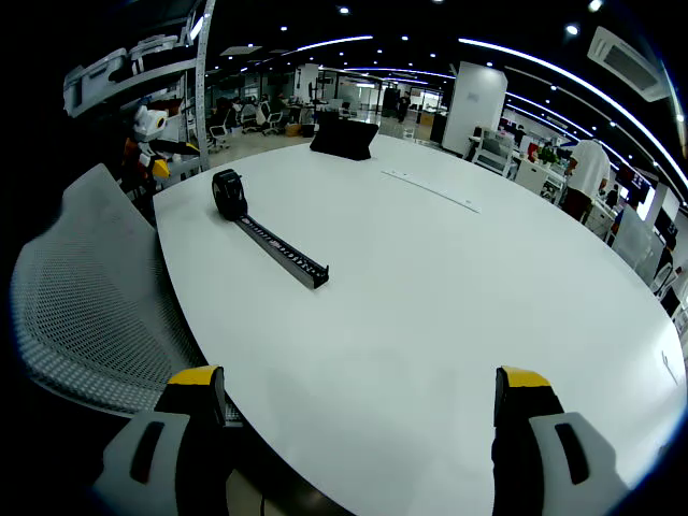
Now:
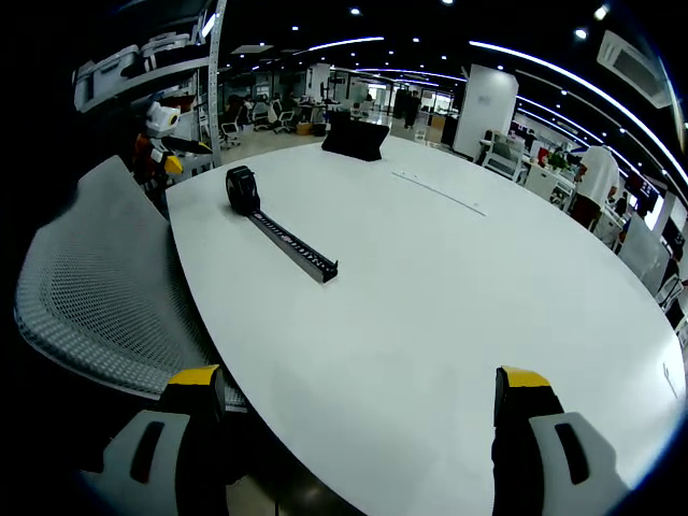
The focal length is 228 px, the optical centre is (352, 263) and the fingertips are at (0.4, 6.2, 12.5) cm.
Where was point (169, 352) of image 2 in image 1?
[158, 369]
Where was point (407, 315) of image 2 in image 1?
[403, 317]
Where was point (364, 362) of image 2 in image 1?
[360, 368]
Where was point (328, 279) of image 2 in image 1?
[319, 284]
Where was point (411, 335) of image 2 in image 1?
[406, 338]
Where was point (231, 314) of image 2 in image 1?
[220, 324]
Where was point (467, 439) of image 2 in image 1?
[465, 438]
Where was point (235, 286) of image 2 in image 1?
[224, 295]
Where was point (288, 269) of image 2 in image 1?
[278, 275]
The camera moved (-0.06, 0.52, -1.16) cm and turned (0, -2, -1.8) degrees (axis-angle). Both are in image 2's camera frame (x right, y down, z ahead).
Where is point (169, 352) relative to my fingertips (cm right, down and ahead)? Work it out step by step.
In image 1: (158, 369)
Lens distortion: too large to triangulate
Estimated depth: about 17.6 cm
Right of the camera: about -20.2 cm
Down from the camera: about 9.8 cm
Offset = (right, down, depth) - fingertips = (-20.2, 9.8, 17.6) - (0.4, 6.2, 12.5) = (-20.6, 3.6, 5.1) cm
Between the fingers? no
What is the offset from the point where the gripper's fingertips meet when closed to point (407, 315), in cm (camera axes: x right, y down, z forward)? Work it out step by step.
In image 1: (403, 317)
Lens distortion: small
Corrected for the turn = (403, 317) rotated by (0, 2, 1.8) degrees = (410, 319)
Disparity in y = 319 - 315 = 4 px, too small to triangulate
Estimated depth: about 26.3 cm
Right of the camera: about 6.6 cm
Down from the camera: about 6.2 cm
Offset = (right, down, depth) - fingertips = (6.6, 6.2, 26.3) - (0.4, 6.2, 12.5) = (6.2, 0.0, 13.8) cm
Between the fingers? no
